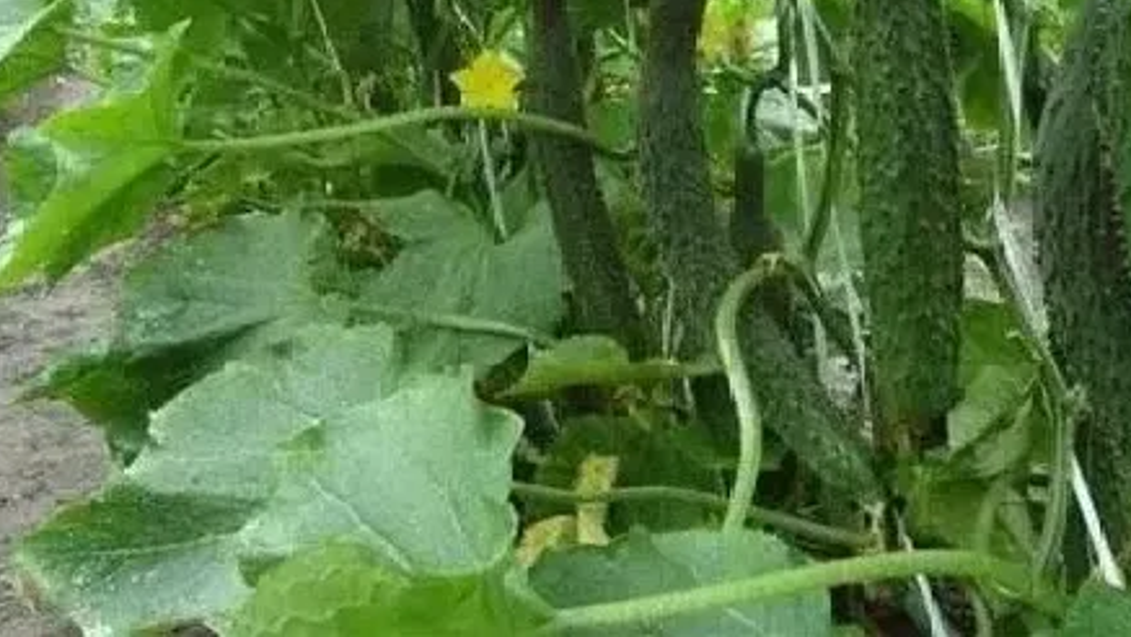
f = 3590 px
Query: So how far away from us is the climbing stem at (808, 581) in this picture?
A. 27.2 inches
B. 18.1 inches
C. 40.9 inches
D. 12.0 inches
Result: C. 40.9 inches
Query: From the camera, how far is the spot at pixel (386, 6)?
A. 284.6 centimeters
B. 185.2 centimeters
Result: B. 185.2 centimeters
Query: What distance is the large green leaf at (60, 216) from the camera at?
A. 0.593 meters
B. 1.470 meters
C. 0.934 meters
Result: B. 1.470 meters
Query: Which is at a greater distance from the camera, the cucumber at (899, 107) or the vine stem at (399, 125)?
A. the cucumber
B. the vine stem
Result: B. the vine stem
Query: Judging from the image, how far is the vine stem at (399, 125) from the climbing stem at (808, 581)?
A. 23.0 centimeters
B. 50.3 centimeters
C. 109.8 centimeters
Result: B. 50.3 centimeters
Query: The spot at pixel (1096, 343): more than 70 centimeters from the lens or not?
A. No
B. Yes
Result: B. Yes
